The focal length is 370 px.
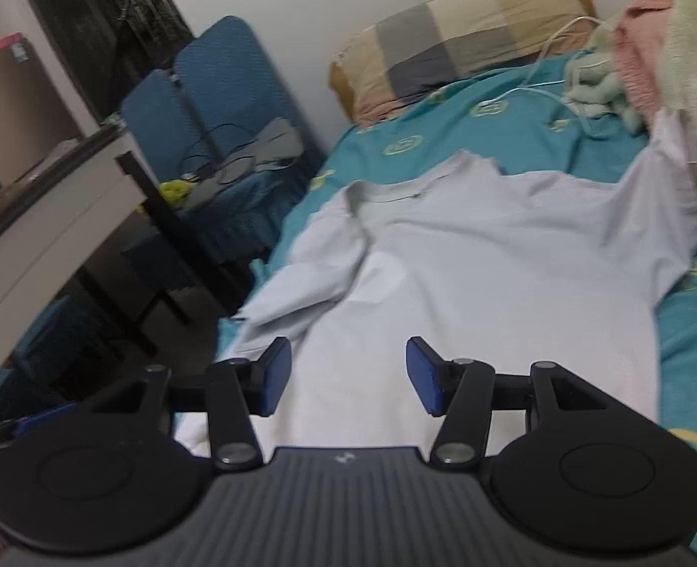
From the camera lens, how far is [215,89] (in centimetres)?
118.8

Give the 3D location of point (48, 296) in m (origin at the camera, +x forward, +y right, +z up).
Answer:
(0.526, -0.552, -0.035)

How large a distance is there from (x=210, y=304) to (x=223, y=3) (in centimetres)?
119.8

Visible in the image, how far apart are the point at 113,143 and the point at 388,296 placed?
2.365 feet

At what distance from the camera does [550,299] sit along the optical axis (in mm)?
261

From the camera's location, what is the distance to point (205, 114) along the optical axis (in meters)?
1.246

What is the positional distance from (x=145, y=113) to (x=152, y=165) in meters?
0.224

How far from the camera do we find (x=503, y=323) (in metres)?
0.272

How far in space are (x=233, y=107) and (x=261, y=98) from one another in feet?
0.384

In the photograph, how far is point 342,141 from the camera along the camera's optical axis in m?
0.887

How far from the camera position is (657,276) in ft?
0.714

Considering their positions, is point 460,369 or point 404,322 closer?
point 460,369

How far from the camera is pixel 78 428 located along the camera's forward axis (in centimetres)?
5.6

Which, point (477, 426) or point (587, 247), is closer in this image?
point (477, 426)

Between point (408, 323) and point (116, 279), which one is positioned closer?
point (408, 323)

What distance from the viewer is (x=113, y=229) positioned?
2.196 ft

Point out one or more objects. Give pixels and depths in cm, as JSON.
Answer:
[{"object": "shirt", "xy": [466, 266], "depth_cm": 33.2}]

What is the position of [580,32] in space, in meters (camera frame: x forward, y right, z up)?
(0.618, 0.563, 0.590)
